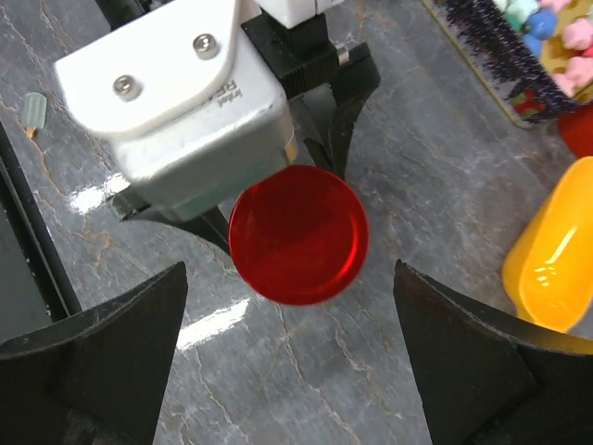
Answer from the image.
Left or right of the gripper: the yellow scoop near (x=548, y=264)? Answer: right
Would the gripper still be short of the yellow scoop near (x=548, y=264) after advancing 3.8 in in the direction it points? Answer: no
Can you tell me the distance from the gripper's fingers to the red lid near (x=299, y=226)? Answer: 2.2 cm
